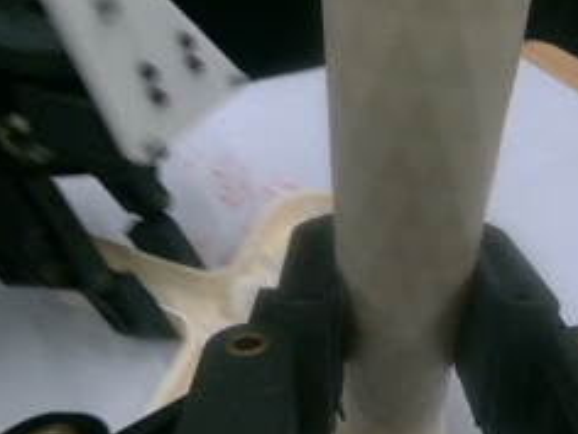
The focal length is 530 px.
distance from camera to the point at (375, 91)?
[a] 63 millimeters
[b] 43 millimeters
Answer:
[a] 63 millimeters
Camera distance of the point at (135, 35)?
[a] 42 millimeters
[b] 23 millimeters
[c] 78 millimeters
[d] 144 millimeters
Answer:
[d] 144 millimeters
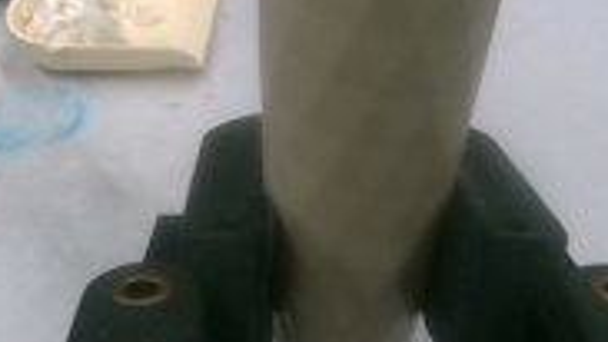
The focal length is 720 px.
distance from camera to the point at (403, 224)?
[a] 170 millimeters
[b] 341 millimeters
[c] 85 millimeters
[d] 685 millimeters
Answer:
[c] 85 millimeters
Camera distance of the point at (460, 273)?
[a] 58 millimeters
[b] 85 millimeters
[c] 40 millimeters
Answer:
[b] 85 millimeters
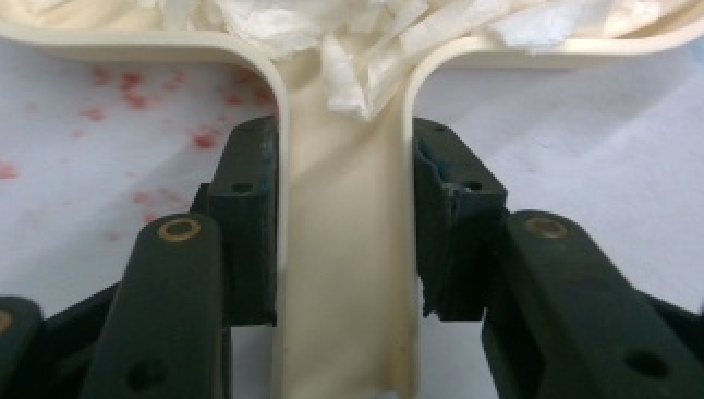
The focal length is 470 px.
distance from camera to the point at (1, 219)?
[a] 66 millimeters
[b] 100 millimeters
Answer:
[b] 100 millimeters
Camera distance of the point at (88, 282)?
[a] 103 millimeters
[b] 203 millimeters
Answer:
[a] 103 millimeters
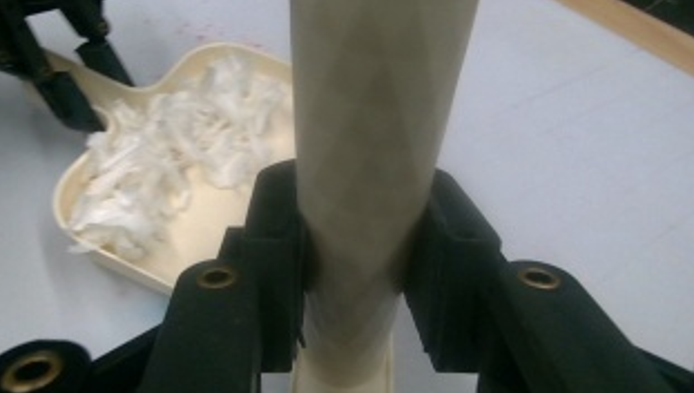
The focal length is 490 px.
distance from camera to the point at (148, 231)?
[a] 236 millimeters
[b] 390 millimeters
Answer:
[a] 236 millimeters
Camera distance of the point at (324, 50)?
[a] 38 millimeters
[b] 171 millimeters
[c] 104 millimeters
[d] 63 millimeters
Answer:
[d] 63 millimeters
